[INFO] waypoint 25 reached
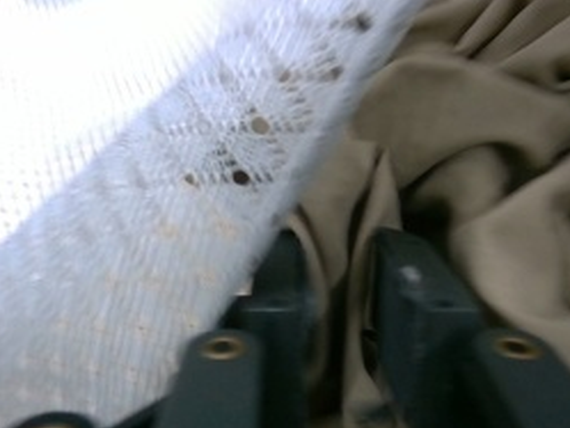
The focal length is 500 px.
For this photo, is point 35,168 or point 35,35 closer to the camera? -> It looks like point 35,168 is nearer.
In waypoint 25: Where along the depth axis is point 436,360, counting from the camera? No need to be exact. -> Approximately 7 cm.
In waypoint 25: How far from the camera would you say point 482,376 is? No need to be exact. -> It's 6 cm away.
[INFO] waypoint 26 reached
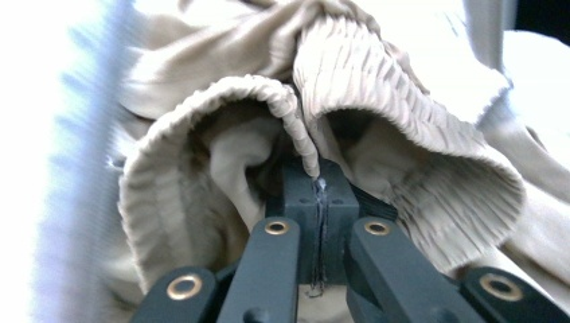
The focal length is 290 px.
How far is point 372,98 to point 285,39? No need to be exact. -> Around 4 cm, point to point.
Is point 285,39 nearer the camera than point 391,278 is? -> no
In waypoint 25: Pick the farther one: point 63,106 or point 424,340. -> The more distant is point 63,106.
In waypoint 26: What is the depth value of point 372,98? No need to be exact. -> 8 cm from the camera.
